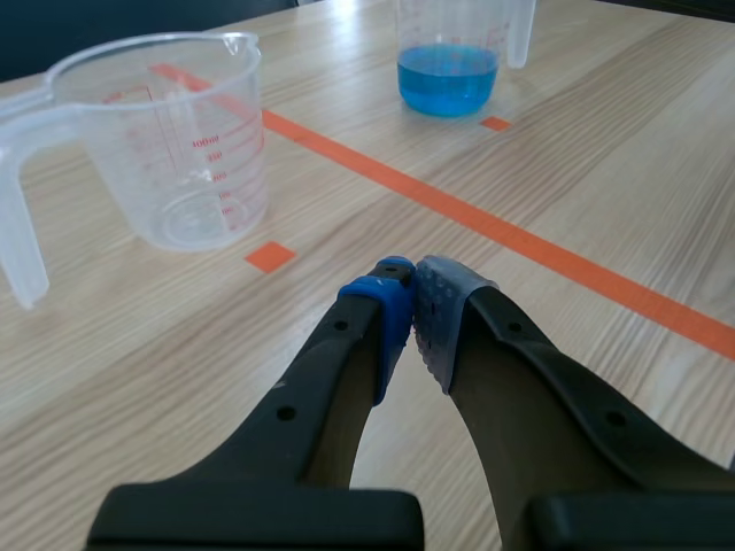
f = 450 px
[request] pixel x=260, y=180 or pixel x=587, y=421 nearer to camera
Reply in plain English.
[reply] When pixel x=260, y=180 and pixel x=587, y=421 are compared by distance to the camera, the closer is pixel x=587, y=421.
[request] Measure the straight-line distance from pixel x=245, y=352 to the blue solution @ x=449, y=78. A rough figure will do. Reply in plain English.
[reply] Between pixel x=245, y=352 and the blue solution @ x=449, y=78, the distance is 25 cm.
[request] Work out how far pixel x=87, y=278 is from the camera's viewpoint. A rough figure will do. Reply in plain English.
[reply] The distance between the lens and pixel x=87, y=278 is 23 cm.
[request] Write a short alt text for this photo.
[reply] A robot gripper with closed fingertips hovers over a wooden table with clear measuring cups and orange tape.
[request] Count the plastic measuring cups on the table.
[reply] There are two plastic measuring cups.
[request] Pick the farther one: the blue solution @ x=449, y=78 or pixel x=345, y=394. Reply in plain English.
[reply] Depth comparison of the blue solution @ x=449, y=78 and pixel x=345, y=394: the farther is the blue solution @ x=449, y=78.
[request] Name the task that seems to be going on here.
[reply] Pouring liquid between measuring cups
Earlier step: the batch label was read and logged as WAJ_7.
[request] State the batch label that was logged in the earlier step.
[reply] The batch label logged earlier was WAJ_7.
